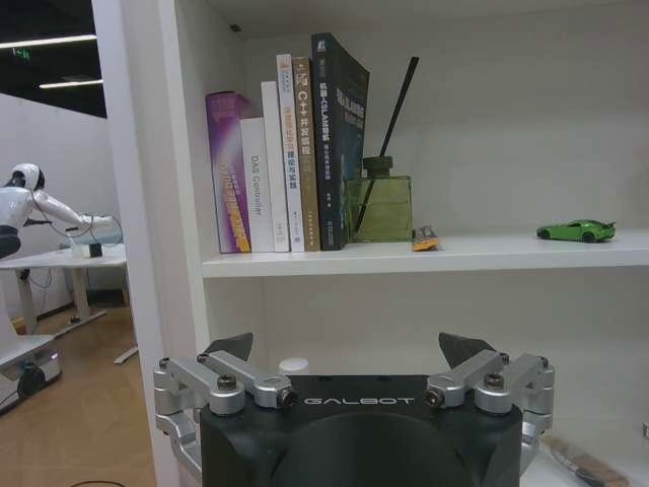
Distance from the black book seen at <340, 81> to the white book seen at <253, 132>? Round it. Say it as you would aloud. thirteen centimetres
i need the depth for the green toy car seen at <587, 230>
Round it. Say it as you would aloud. forty-five centimetres
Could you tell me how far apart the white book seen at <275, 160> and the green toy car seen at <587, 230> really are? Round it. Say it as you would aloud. thirty-eight centimetres
